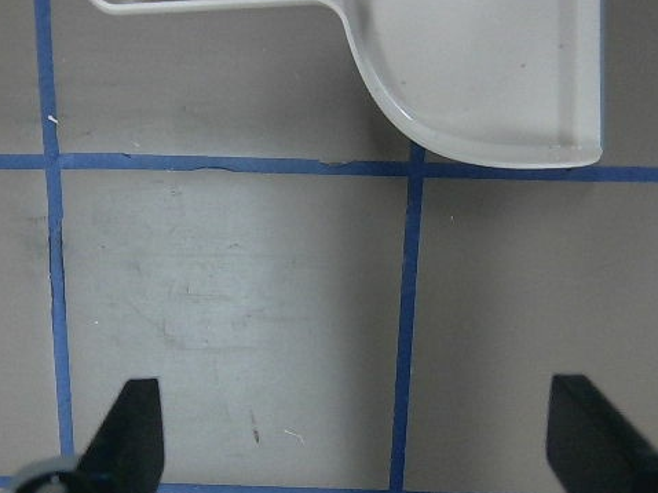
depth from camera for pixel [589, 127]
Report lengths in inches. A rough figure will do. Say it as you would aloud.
Sixteen inches.

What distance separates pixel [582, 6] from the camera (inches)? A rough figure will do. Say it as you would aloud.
Sixteen inches.

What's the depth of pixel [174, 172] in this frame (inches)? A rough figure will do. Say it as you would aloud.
Seventeen inches.

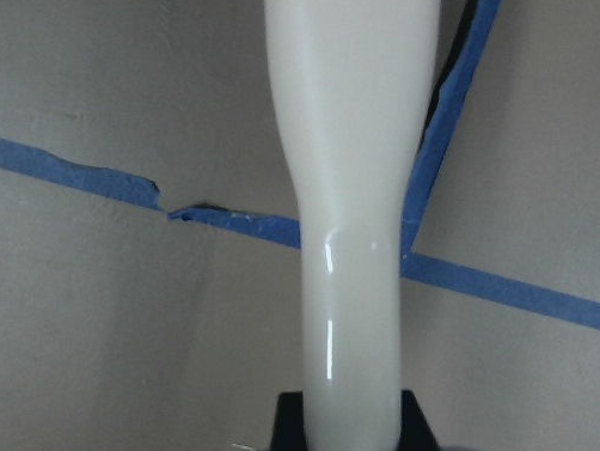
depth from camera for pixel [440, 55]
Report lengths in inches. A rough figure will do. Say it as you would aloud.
Seven inches.

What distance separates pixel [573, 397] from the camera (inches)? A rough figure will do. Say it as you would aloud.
Eight inches.

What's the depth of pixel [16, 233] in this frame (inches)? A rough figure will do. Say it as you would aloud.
Eight inches.

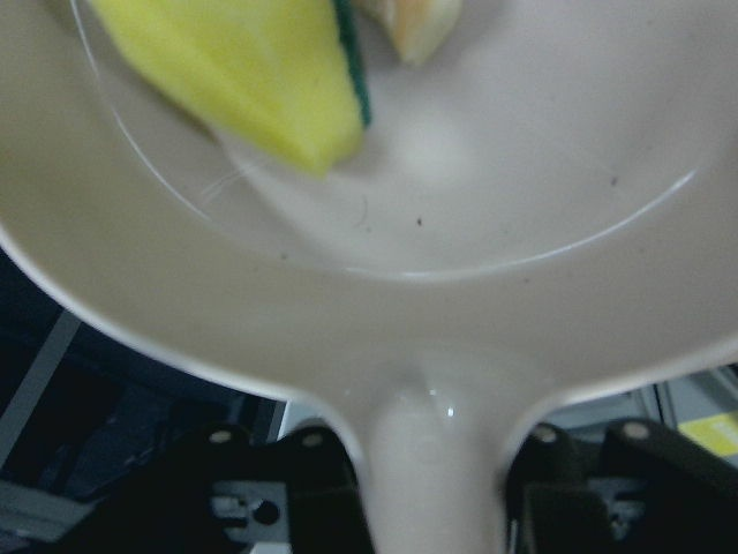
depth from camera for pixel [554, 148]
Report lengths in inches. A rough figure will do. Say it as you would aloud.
Seven inches.

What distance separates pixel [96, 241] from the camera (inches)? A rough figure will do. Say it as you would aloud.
Six inches.

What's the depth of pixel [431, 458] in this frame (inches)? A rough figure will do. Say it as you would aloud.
Four inches.

